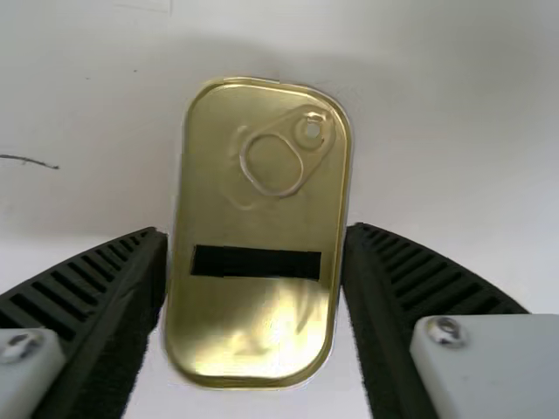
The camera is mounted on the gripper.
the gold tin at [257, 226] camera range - 0.113 m
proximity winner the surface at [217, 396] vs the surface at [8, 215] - The surface at [8, 215]
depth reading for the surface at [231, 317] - 0.111 m
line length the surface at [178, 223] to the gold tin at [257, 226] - 0.026 m
